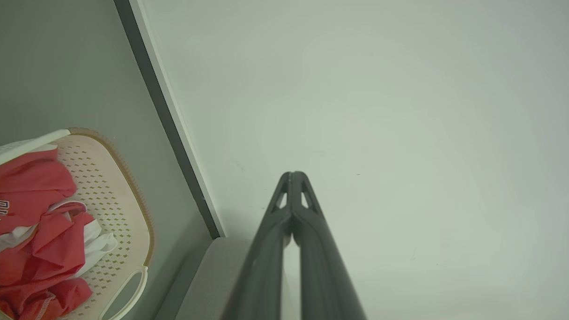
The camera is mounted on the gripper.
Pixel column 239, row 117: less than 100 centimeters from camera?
Yes.

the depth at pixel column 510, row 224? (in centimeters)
67 centimeters.

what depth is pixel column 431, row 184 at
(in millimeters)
644 millimeters.

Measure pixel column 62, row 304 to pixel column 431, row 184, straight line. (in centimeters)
86 centimeters.

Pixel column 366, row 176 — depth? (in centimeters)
68 centimeters.

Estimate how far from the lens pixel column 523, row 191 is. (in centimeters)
61 centimeters.

